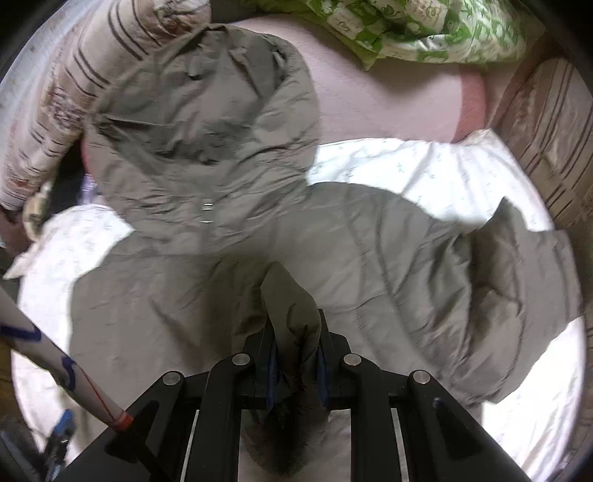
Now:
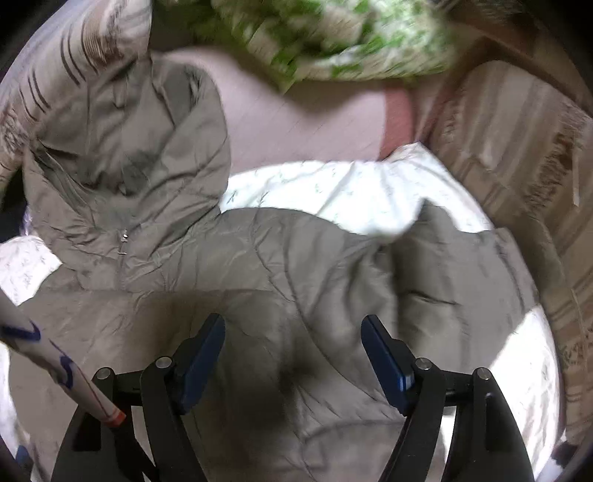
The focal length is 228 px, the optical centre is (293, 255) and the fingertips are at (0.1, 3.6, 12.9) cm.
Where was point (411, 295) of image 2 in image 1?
[486, 288]
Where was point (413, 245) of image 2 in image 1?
[493, 242]
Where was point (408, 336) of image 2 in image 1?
[481, 325]
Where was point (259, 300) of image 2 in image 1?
[353, 274]
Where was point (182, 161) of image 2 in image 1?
[275, 134]
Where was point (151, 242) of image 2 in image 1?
[241, 212]
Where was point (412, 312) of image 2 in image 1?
[485, 304]
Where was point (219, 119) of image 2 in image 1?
[311, 95]
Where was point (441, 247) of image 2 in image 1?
[515, 247]
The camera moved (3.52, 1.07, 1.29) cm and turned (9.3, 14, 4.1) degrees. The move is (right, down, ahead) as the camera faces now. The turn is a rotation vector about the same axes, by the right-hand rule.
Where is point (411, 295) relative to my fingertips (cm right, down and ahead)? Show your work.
In image 1: (486, 288)
Lens distortion: too large to triangulate
Estimated depth ≈ 15.4 cm
Right of the camera ≈ 9.0 cm
Down from the camera ≈ 3.1 cm
Offset = (right, down, depth) - fingertips = (9.0, 3.1, 15.4) - (0.1, 3.6, 12.9) = (8.9, -0.5, 2.5) cm
Is that point where the fingertips would close? no
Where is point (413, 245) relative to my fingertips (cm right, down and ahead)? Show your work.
In image 1: (493, 242)
Lens distortion: too large to triangulate
Estimated depth ≈ 16.5 cm
Right of the camera ≈ 9.7 cm
Down from the camera ≈ -0.8 cm
Offset = (right, down, depth) - fingertips = (9.7, -0.8, 16.5) - (0.1, 3.6, 12.9) = (9.6, -4.4, 3.6) cm
Is that point where the fingertips would close? no
